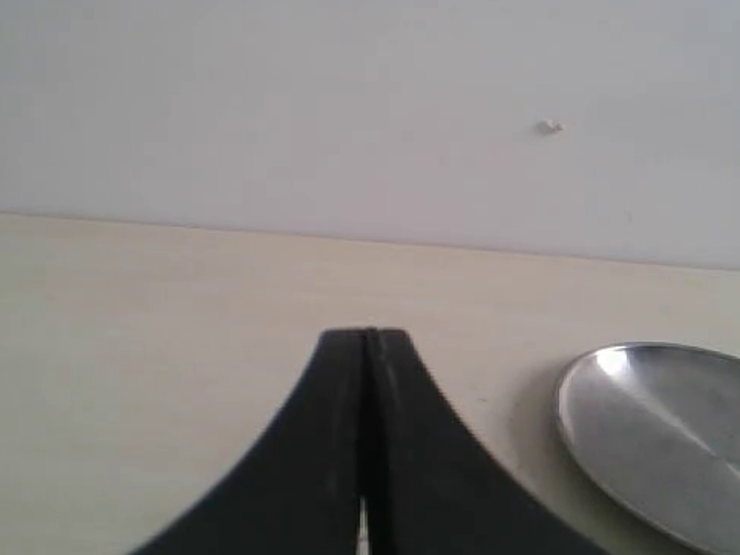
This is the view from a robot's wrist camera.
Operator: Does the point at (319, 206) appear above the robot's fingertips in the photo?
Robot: Yes.
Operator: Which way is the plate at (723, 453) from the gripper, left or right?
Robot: Right, that's it.
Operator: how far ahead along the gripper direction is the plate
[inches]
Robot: The plate is 10.9 inches ahead.
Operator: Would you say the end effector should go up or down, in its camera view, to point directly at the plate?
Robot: Move down in the image.
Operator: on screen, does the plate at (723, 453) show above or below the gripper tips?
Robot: The plate at (723, 453) appears below the gripper tips in the picture.
